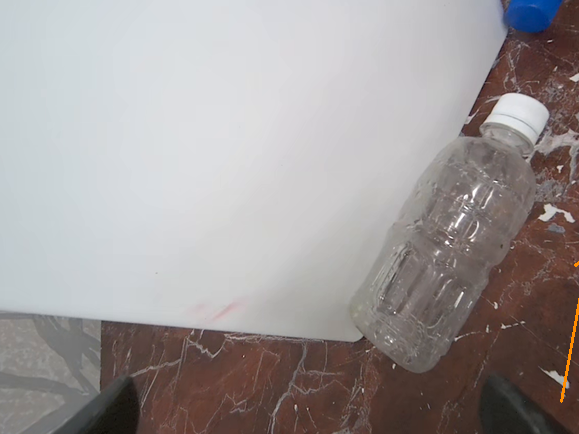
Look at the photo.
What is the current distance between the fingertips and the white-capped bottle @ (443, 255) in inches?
4.8 inches.
